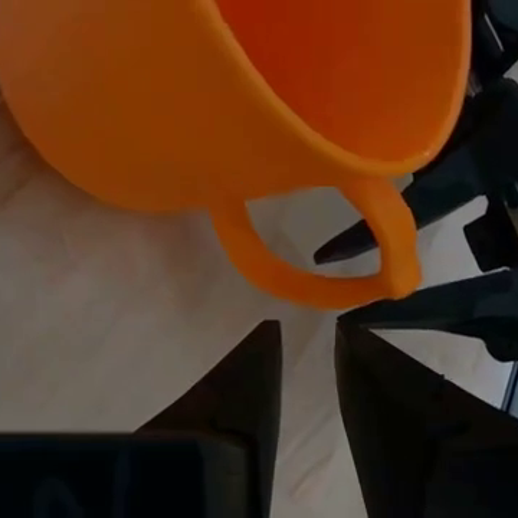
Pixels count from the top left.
Towing the handle located at 315,289 and the orange mug located at 206,105 away from the lens together, is the handle located at 315,289 the trailing one?
No.

Working leftmost-first in the camera view, which should be grasped before the other, the handle located at 315,289 or the orange mug located at 206,105?
The orange mug.

In pixel coordinates, is x of the handle located at 315,289 minus x of the orange mug located at 206,105 negative or positive?
Positive.

Pulled directly away from the camera, would the orange mug located at 206,105 lead the way ahead of the handle located at 315,289?
No.

